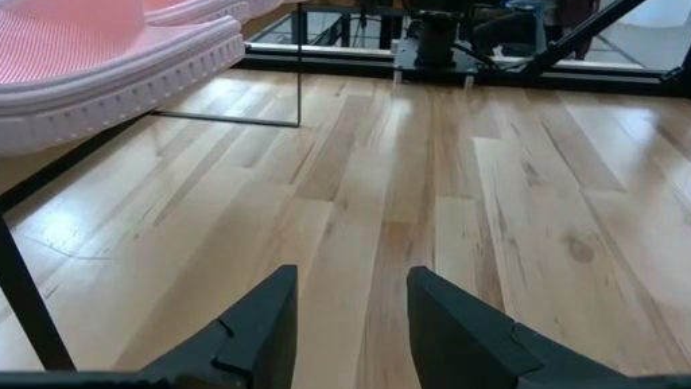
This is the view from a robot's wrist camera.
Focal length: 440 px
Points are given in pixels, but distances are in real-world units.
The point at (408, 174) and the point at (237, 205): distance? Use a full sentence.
Measured point to point, the point at (408, 174) and the point at (237, 205) are 17.0cm apart.
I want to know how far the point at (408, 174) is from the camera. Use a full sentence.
The point at (408, 174) lies at roughly 43.7cm from the camera.
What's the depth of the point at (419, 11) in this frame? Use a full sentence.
The range from the camera to the point at (419, 11) is 63.7cm.
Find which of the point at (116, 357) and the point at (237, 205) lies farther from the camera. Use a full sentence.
When the point at (116, 357) and the point at (237, 205) are compared by camera distance, the farther is the point at (237, 205).
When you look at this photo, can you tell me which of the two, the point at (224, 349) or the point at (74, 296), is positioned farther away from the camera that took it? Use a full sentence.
When the point at (224, 349) and the point at (74, 296) are compared by camera distance, the farther is the point at (74, 296).
